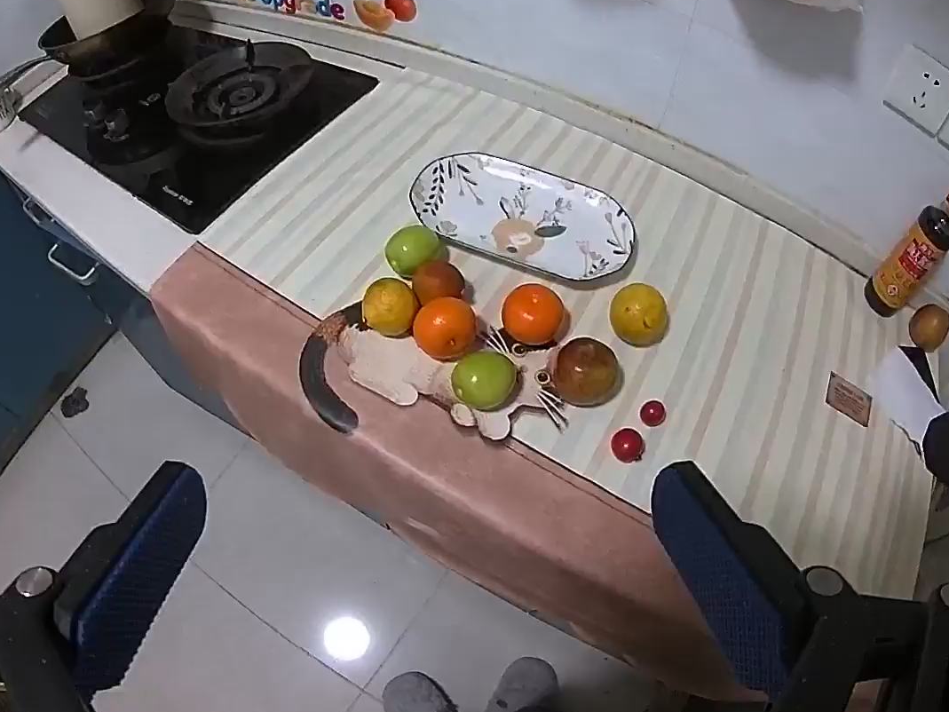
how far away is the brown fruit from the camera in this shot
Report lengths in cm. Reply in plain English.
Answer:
The camera's distance to the brown fruit comes out to 49.0 cm.
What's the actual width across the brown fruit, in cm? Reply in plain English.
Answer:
The real-world width of the brown fruit is close to 7.1 cm.
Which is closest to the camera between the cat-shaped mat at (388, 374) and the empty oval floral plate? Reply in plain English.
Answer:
Of the cat-shaped mat and the empty oval floral plate, nearest the camera position is the cat-shaped mat.
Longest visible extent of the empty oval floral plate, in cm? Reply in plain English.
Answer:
Measured along its longest side, the empty oval floral plate is about 28.5 cm.
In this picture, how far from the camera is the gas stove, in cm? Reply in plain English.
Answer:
The range from the camera to the gas stove is 74.3 cm.
